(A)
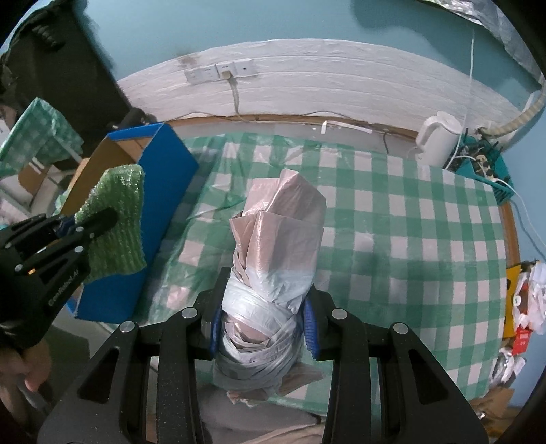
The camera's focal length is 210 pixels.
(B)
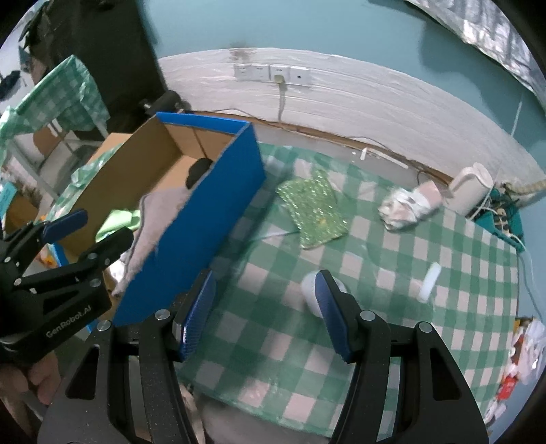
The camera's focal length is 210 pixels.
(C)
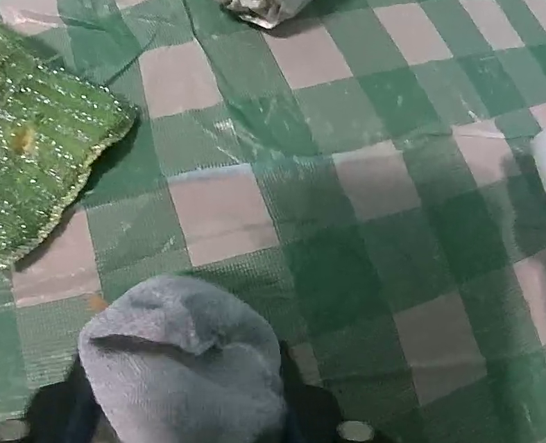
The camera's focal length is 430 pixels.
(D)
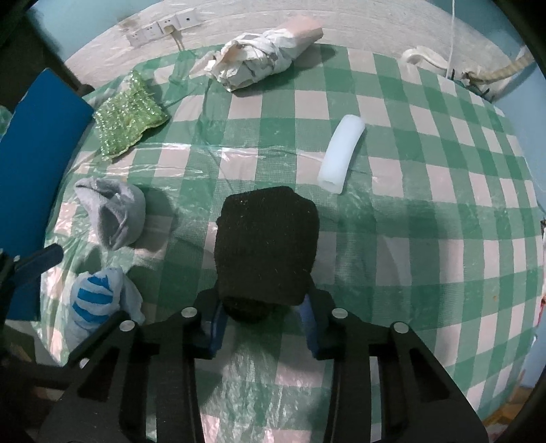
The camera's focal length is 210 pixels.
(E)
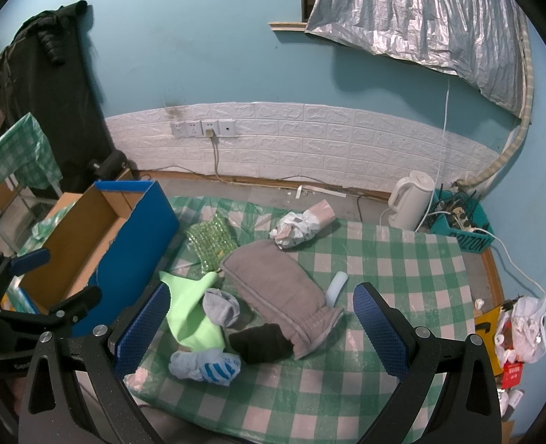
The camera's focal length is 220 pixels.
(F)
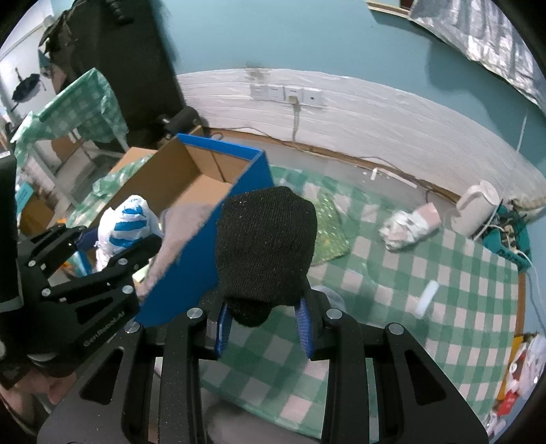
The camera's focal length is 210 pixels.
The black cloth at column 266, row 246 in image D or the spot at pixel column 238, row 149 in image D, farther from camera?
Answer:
the spot at pixel column 238, row 149 in image D
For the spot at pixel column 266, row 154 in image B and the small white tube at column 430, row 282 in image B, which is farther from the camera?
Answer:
the spot at pixel column 266, row 154 in image B
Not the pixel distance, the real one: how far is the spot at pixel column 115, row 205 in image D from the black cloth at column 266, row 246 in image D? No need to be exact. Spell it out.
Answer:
ninety-nine millimetres
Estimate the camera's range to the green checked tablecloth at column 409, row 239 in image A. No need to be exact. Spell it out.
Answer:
two hundred sixty-two millimetres
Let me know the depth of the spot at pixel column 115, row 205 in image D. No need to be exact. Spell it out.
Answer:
one hundred eight millimetres
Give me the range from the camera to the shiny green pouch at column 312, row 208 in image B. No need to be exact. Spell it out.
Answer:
two hundred ninety-two millimetres
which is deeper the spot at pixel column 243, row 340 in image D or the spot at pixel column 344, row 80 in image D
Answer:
the spot at pixel column 344, row 80 in image D
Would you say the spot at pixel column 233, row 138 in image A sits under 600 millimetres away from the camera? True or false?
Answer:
true
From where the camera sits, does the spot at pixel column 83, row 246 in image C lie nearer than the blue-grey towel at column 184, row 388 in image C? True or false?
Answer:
false
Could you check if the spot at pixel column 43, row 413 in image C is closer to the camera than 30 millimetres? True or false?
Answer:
false
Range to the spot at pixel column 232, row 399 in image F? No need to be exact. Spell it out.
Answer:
two hundred millimetres
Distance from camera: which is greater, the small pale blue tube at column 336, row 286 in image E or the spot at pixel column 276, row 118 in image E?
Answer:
the spot at pixel column 276, row 118 in image E
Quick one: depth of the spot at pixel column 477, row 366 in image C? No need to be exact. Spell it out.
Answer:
one hundred thirty-five millimetres
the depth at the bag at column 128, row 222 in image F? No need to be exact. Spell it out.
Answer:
one hundred thirty-three millimetres
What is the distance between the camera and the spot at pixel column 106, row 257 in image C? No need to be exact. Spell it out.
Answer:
one hundred thirty-two millimetres
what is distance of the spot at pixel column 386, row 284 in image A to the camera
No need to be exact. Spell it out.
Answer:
two hundred forty-four millimetres
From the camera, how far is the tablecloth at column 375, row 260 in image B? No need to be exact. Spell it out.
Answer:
two hundred seventy-two millimetres
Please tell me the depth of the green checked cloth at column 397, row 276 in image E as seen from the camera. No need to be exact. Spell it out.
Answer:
three hundred fifty-two millimetres
